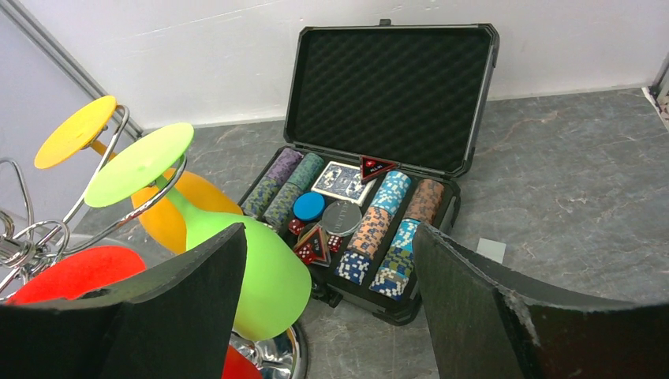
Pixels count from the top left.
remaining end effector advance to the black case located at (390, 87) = 15.3 in
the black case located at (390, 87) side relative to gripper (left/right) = Right
